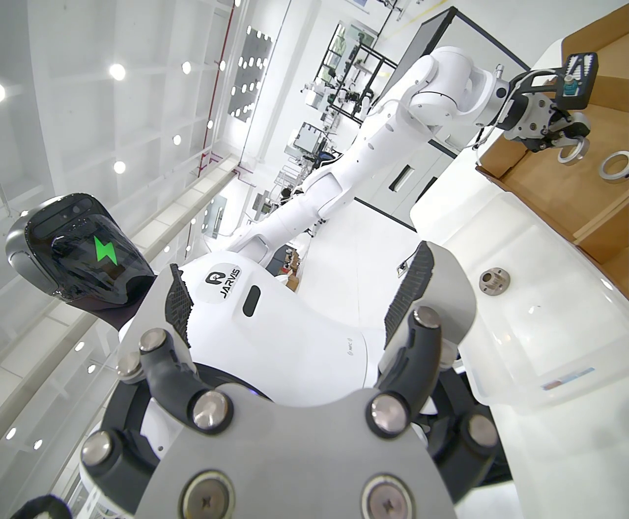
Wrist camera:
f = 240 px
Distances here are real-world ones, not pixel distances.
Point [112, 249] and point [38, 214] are 0.4 ft apart.
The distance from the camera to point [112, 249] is 1.4 ft.
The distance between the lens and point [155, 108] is 13.5 ft.
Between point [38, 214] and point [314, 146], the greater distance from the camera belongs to point [314, 146].
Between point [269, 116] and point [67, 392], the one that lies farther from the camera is point [269, 116].
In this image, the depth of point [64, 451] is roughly 11.7 ft.
